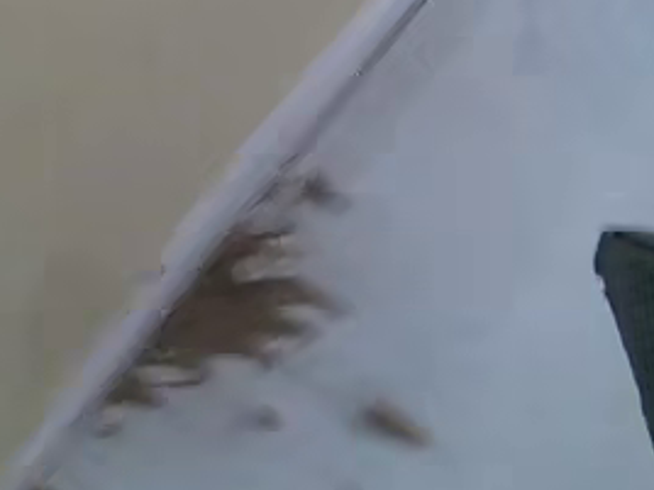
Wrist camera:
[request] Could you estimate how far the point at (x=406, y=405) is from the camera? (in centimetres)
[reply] Estimated at 15.1 cm.
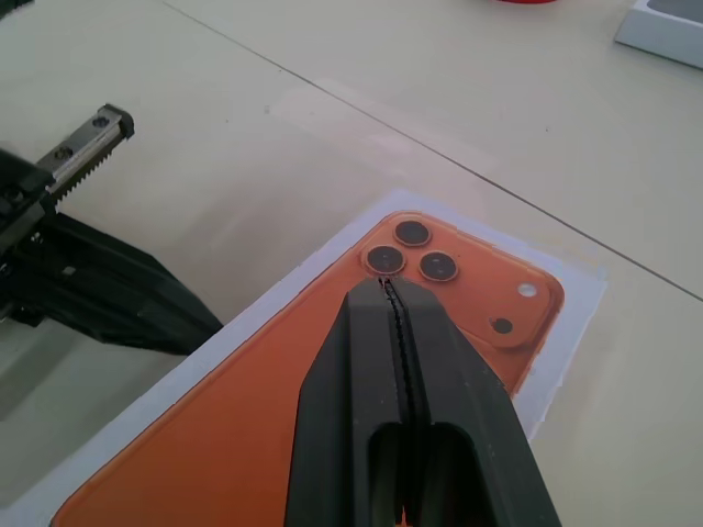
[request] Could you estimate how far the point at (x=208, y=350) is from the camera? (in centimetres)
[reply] Estimated at 13.0 cm.
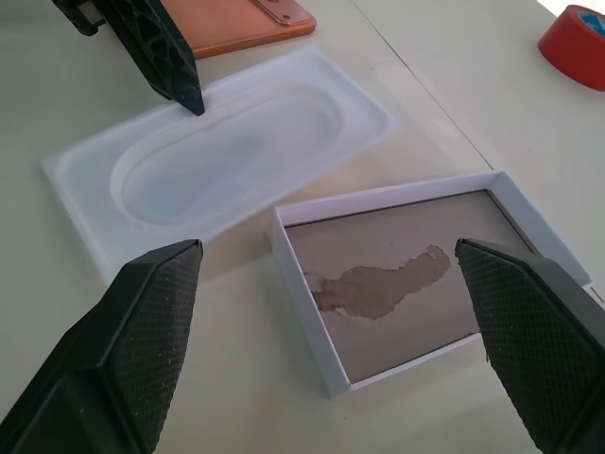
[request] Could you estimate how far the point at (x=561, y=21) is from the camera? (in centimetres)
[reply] Estimated at 45.2 cm.
